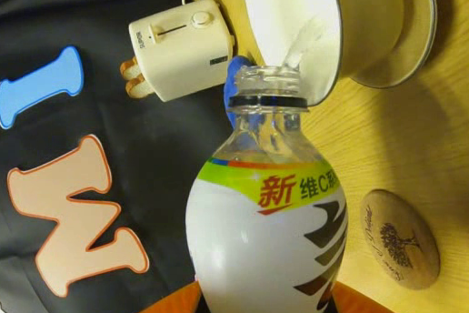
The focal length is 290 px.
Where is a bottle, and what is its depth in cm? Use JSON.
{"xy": [267, 201], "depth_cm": 8.1}
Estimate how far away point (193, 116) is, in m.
0.67
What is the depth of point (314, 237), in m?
0.08
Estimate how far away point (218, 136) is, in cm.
67.6
